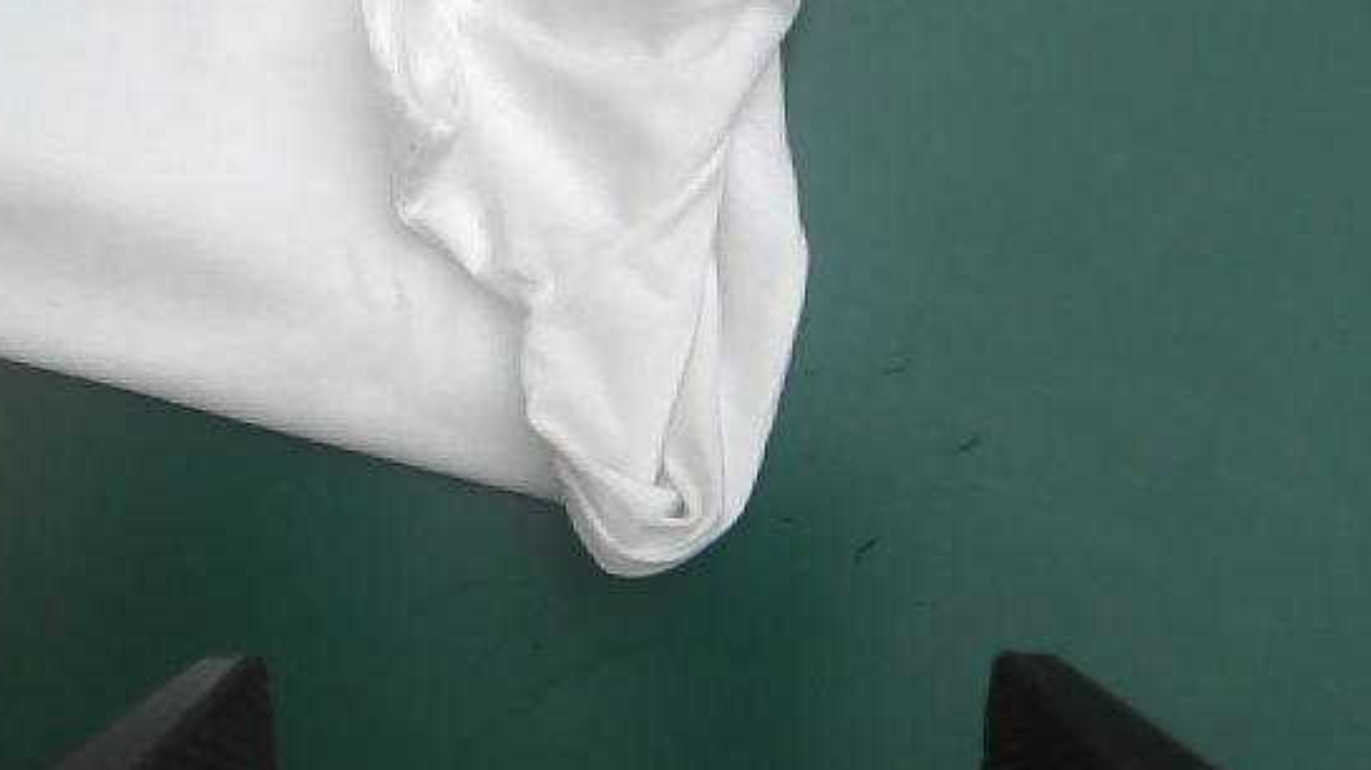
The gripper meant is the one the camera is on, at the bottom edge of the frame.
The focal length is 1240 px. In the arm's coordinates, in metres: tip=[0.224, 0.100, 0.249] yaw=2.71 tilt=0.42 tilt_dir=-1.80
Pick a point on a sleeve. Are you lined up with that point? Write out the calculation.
Sleeve: at (577, 28)
Going straight down, the gripper lands at: (672, 590)
Error right in the image ≈ -0.022 m
Error up in the image ≈ 0.123 m
Image right, in the arm's axes = (cos(yaw), sin(yaw)) = (cos(2.71), sin(2.71)) = (-0.908, 0.418)
Image up, in the arm's axes = (-sin(yaw), cos(yaw)) = (-0.418, -0.908)
Move = error right × image right + error up × image up = -0.022 × (-0.908, 0.418) + 0.123 × (-0.418, -0.908) = (-0.031, -0.121) m
New position = tip + move = (0.224, 0.100) + (-0.031, -0.121) = (0.193, -0.021) m
Length of the move = √((-0.031)² + (-0.121)²) = 0.125 m
Lined up (within 0.02 m)? 0.125 ≥ 0.02, so no
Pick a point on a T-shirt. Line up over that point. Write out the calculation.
T-shirt: at (383, 162)
Going straight down, the gripper lands at: (672, 590)
Error right in the image ≈ -0.067 m
Error up in the image ≈ 0.097 m
Image right, in the arm's axes = (cos(yaw), sin(yaw)) = (cos(2.71), sin(2.71)) = (-0.908, 0.418)
Image up, in the arm's axes = (-sin(yaw), cos(yaw)) = (-0.418, -0.908)
Move = error right × image right + error up × image up = -0.067 × (-0.908, 0.418) + 0.097 × (-0.418, -0.908) = (0.020, -0.116) m
New position = tip + move = (0.224, 0.100) + (0.020, -0.116) = (0.244, -0.016) m
Length of the move = √(0.020² + (-0.116)²) = 0.118 m
Already lined up (within 0.02 m)? 0.118 ≥ 0.02, so no
